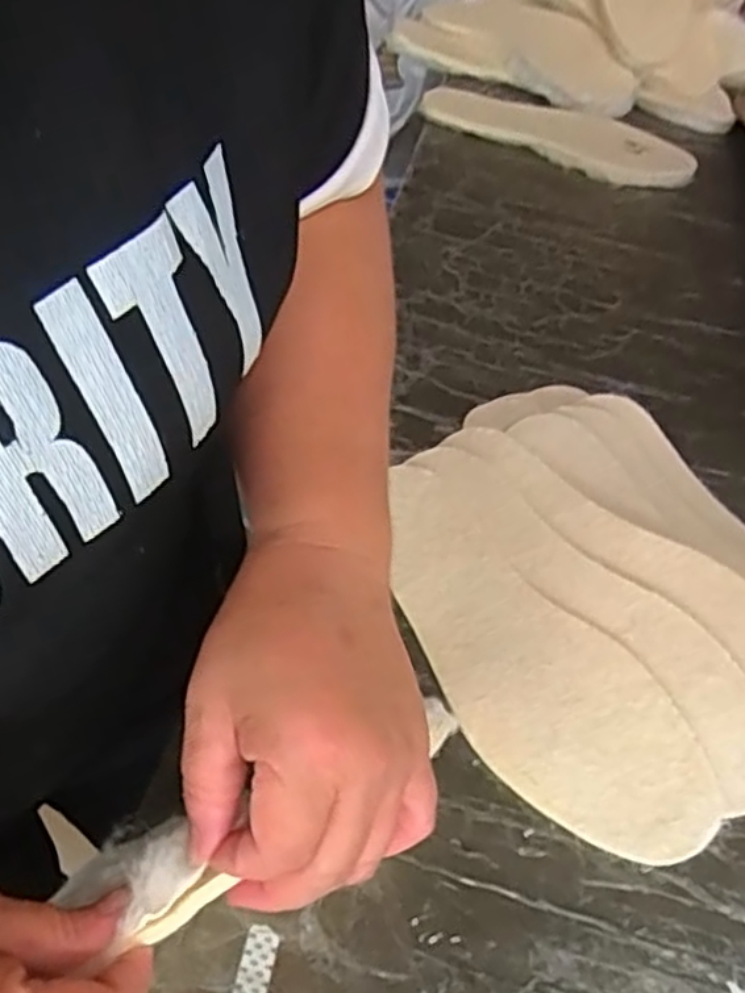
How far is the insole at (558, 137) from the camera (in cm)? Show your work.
Edges: (427, 91), (692, 179)
Physical size ≈ 28.8 cm
Size in pixels = √((692 - 427)² + (179 - 91)²) = 279 px
Focal length ≈ 840 px
Depth = focal length · physical size / size in pixels = 840 · 28.8 / 279 = 86.7 cm
